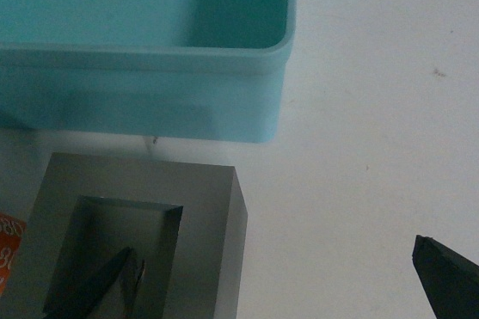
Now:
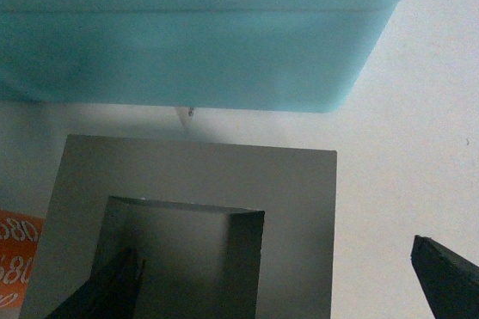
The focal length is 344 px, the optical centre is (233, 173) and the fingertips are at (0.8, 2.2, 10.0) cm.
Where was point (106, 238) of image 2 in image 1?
[74, 225]
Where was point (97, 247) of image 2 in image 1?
[67, 232]
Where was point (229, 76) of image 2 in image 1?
[177, 115]
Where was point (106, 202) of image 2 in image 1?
[75, 200]
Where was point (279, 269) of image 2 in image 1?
[189, 246]
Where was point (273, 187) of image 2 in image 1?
[190, 190]
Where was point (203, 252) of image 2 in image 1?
[144, 236]
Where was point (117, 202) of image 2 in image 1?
[83, 200]
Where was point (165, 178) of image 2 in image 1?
[118, 184]
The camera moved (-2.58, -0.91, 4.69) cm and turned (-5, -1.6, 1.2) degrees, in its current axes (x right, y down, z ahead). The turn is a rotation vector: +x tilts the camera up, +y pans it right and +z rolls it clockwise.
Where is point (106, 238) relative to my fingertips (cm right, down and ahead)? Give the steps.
Match in image 1: (74, 225)
Lens distortion: small
With the camera's turn undone = (74, 225) rotated by (5, 1.6, -1.2) degrees = (88, 197)
Shift in y = 197 - 238 = -41 px
Pixels from centre = 197 - 173 = 24 px
Depth = (focal length * move down - pixels from centre * move ahead) / shift = (344 * (-0.91) - 24 * 4.69) / (-41) = (-313.04 - 112.56) / (-41) = -425.6 / (-41) = 10.4 cm
Right of the camera = (x - centre x) * depth / focal length = (106 - 233) * 10.4 / 344 = -3.8 cm
Down from the camera = (y - centre y) * depth / focal length = (238 - 173) * 10.4 / 344 = 2.0 cm
Offset = (right, down, depth) - fingertips = (-3.8, 2.0, 10.4) - (0.8, 2.2, 10.0) = (-4.6, -0.2, 0.4) cm
If I closed now, would that point be between the fingertips? maybe
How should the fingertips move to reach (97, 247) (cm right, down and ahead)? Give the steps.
Match in image 1: (67, 232)
Lens distortion: small
With the camera's turn undone = (67, 232) rotated by (5, 1.6, -1.2) degrees = (81, 204)
Shift in y = 204 - 247 = -43 px
Pixels from centre = 204 - 173 = 31 px
Depth = (focal length * move down - pixels from centre * move ahead) / shift = (344 * (-0.91) - 31 * 4.69) / (-43) = (-313.04 - 145.39) / (-43) = -458.43 / (-43) = 10.7 cm
Right of the camera = (x - centre x) * depth / focal length = (97 - 233) * 10.7 / 344 = -4.2 cm
Down from the camera = (y - centre y) * depth / focal length = (247 - 173) * 10.7 / 344 = 2.3 cm
Offset = (right, down, depth) - fingertips = (-4.2, 2.3, 10.7) - (0.8, 2.2, 10.0) = (-5.0, 0.1, 0.7) cm
If I closed now, would that point be between the fingertips? no
